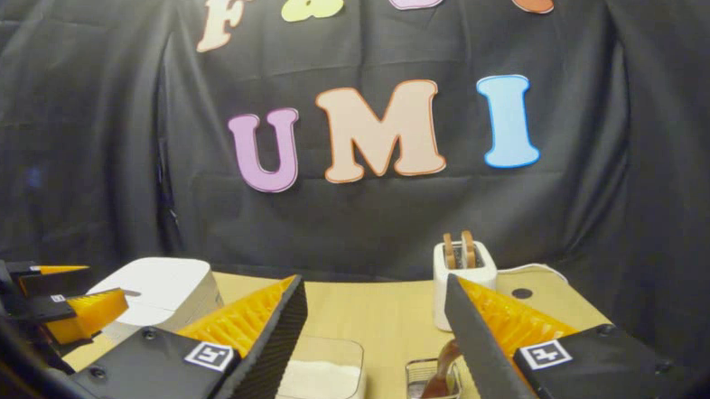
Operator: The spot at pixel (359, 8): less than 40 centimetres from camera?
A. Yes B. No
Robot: B
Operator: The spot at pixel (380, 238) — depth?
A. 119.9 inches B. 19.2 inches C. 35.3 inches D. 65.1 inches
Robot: C
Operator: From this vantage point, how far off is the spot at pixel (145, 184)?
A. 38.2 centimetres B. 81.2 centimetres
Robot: B
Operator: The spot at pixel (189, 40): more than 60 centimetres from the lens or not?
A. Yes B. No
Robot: A
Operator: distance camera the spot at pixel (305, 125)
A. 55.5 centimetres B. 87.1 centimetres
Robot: B
